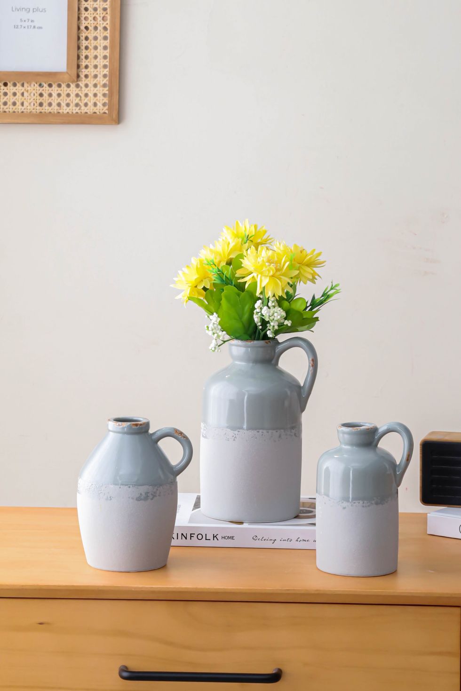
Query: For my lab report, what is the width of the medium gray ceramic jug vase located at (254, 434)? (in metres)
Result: About 0.12 m.
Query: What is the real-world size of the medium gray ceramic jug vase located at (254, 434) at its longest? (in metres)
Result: About 0.22 m.
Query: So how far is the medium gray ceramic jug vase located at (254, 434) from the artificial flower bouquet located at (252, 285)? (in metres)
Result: About 0.18 m.
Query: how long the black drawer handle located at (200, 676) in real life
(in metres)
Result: About 0.18 m.
